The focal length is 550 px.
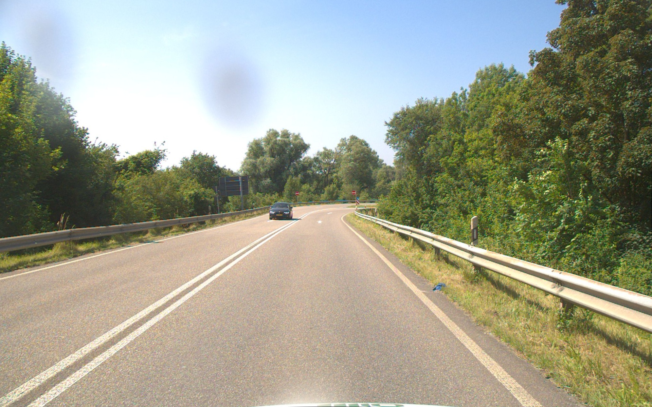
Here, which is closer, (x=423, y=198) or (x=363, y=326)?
(x=363, y=326)

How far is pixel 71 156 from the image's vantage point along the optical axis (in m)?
27.2

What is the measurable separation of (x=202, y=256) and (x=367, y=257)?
14.8 feet

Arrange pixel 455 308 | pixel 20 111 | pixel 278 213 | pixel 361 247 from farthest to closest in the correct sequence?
pixel 278 213, pixel 20 111, pixel 361 247, pixel 455 308

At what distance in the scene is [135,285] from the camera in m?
10.0

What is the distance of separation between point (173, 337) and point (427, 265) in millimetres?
7346

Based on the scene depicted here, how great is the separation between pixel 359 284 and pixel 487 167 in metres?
25.6

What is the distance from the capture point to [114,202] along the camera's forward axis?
29215 mm

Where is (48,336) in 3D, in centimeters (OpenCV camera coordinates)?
(-321, 148, 622)

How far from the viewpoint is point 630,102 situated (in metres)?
18.8

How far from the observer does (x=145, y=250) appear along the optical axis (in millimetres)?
17057

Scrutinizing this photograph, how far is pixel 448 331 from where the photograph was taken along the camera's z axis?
21.9 ft

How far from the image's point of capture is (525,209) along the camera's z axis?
1522 cm

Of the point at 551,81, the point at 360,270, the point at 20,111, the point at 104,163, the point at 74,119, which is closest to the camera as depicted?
the point at 360,270

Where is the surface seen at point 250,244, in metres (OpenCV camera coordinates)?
(-2.81, 1.47, 19.04)

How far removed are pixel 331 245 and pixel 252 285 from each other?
31.2 ft

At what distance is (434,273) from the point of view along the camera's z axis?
11.3 m

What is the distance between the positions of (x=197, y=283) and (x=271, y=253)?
5778mm

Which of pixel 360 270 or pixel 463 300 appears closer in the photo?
pixel 463 300

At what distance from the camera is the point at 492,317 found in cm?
697

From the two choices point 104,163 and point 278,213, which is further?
point 278,213

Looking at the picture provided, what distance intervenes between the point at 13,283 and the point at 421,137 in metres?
60.4

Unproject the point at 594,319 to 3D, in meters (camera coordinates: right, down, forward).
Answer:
(3.21, 1.39, 6.71)
